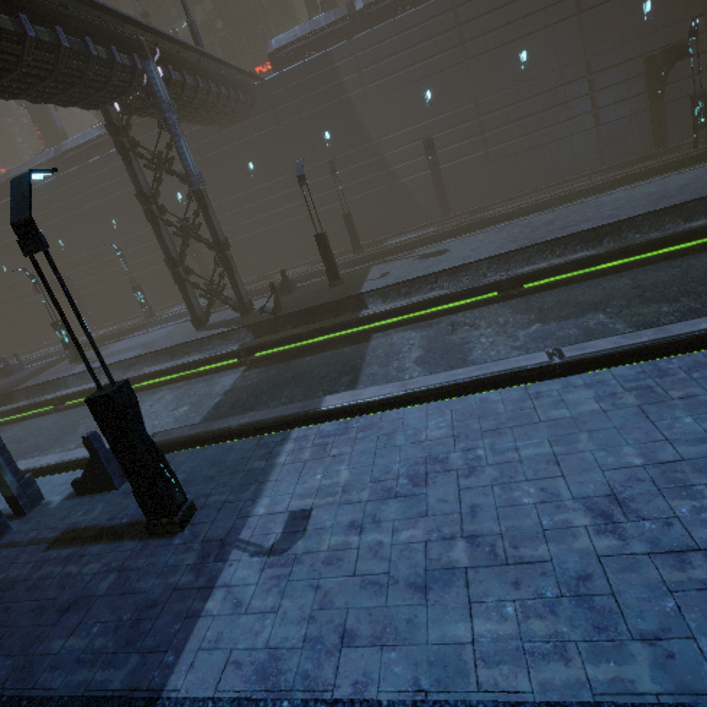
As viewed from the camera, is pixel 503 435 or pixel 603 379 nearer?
pixel 503 435

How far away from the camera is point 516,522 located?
546 centimetres

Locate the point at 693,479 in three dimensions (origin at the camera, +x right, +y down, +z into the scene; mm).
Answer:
(3585, 1331, 5346)

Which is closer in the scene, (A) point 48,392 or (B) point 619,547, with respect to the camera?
(B) point 619,547

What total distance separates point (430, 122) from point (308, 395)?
73.8ft

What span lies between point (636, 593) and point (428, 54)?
30.2 metres

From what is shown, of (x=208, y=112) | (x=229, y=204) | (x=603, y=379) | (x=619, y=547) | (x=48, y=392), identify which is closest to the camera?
(x=619, y=547)

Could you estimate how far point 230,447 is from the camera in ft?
30.5

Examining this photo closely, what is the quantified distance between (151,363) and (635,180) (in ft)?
76.7

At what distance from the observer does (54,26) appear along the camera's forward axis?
1267 centimetres

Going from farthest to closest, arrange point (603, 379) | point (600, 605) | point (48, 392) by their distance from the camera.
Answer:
point (48, 392) → point (603, 379) → point (600, 605)

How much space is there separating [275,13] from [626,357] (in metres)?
44.2

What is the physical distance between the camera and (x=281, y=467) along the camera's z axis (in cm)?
801

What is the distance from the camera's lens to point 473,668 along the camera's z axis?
414cm

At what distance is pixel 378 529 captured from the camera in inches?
235

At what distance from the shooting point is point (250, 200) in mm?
31834

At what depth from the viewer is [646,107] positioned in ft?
88.5

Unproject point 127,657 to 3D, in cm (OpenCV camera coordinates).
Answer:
(-260, 347, 522)

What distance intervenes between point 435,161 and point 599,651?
93.1ft

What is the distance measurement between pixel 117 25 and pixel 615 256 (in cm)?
1899

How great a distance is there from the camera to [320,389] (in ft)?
44.2

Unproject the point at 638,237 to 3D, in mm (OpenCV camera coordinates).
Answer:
(8620, -3569, 14886)
